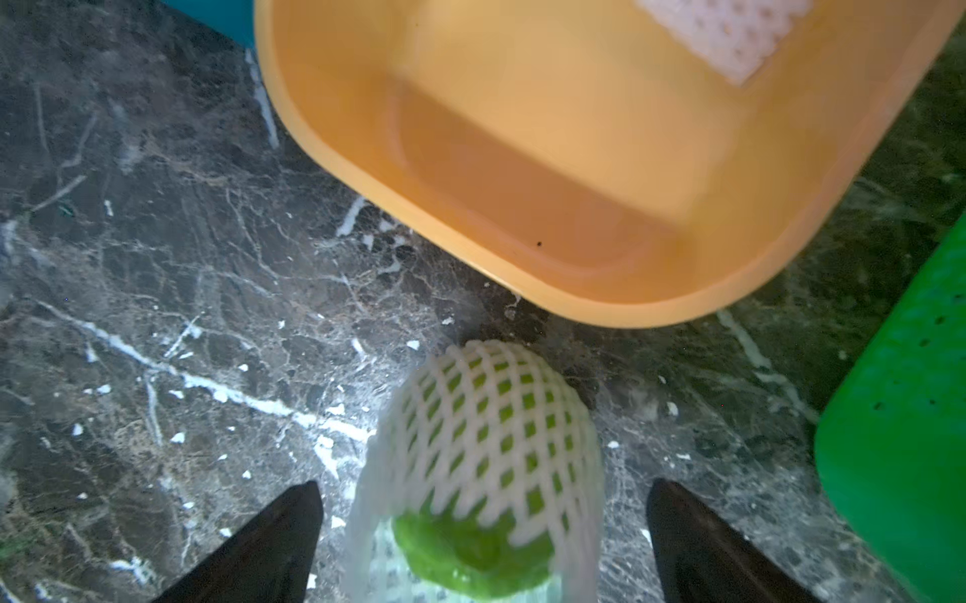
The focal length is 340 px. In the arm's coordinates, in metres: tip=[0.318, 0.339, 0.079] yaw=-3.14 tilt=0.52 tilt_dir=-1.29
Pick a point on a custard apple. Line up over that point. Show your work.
Custard apple: at (485, 459)
Where the gripper would land: (480, 502)
Gap right in the image ≈ 0.002 m
Gap up in the image ≈ 0.011 m
Image right, in the arm's axes = (cos(yaw), sin(yaw)) = (cos(-3.14), sin(-3.14)) = (-1.000, -0.002)
Image up, in the arm's axes = (-sin(yaw), cos(yaw)) = (0.002, -1.000)
Move = gap right × image right + gap up × image up = 0.002 × (-1.000, -0.002) + 0.011 × (0.002, -1.000) = (-0.002, -0.011) m
Target = tip + move = (0.318, 0.339) + (-0.002, -0.011) = (0.316, 0.328) m
Length of the move = √((-0.002)² + (-0.011)²) = 0.011 m
Lined up to begin with (within 0.02 m)? 0.011 < 0.02, so yes
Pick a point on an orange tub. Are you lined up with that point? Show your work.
Orange tub: at (617, 313)
Where the gripper would land: (480, 502)
Gap right in the image ≈ 0.035 m
Gap up in the image ≈ 0.049 m
Image right, in the arm's axes = (cos(yaw), sin(yaw)) = (cos(-3.14), sin(-3.14)) = (-1.000, -0.002)
Image up, in the arm's axes = (-sin(yaw), cos(yaw)) = (0.002, -1.000)
Move = gap right × image right + gap up × image up = 0.035 × (-1.000, -0.002) + 0.049 × (0.002, -1.000) = (-0.035, -0.049) m
Target = tip + move = (0.318, 0.339) + (-0.035, -0.049) = (0.283, 0.290) m
Length of the move = √((-0.035)² + (-0.049)²) = 0.060 m
Lined up (within 0.02 m)? 0.060 ≥ 0.02, so no
